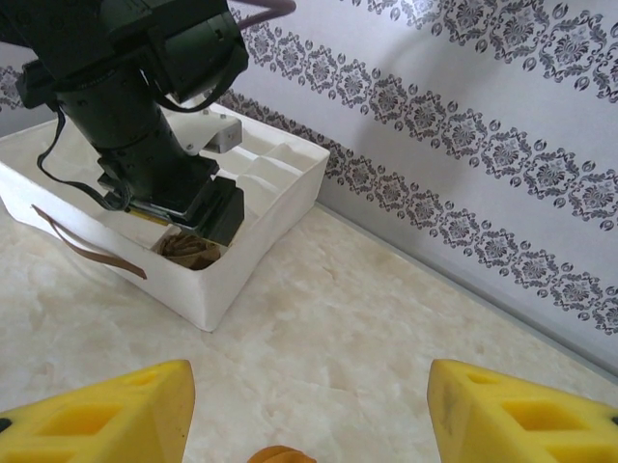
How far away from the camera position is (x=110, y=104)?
23.7 centimetres

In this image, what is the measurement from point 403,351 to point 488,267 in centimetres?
21.2

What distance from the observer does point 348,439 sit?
1.262ft

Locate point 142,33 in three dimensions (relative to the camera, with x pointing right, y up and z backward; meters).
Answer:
(-0.099, 0.120, -0.223)

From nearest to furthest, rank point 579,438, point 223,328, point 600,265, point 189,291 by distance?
point 579,438, point 189,291, point 223,328, point 600,265

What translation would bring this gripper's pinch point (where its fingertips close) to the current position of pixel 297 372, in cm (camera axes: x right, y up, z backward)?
(-1.3, -11.9, -33.4)

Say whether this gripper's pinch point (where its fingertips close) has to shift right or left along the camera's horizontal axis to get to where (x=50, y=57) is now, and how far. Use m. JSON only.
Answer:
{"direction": "left", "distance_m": 0.136}

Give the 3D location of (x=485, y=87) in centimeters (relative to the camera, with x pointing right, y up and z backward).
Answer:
(22.4, 18.9, -47.9)

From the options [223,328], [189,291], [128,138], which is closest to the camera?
[128,138]

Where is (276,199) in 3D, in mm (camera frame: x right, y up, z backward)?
(-41, 46, -477)

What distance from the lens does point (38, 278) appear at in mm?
447

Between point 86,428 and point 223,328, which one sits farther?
point 223,328

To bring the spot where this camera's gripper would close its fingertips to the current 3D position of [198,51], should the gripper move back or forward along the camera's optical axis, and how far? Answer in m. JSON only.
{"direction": "forward", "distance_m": 0.155}

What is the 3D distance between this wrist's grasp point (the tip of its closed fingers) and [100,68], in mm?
221

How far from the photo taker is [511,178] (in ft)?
1.673

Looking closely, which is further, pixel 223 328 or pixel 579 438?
pixel 223 328

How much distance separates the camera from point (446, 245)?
60.6 centimetres

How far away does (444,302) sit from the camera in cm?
55.8

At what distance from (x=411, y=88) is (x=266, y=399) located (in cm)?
44.4

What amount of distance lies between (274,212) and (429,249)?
28.4cm

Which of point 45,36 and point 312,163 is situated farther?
point 312,163

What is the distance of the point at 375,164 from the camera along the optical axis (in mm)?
614

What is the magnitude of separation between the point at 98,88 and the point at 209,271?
0.647ft

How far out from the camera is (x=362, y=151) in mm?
617

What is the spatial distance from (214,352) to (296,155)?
0.326 m

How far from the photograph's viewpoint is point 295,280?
53.1 cm

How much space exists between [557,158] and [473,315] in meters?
0.239
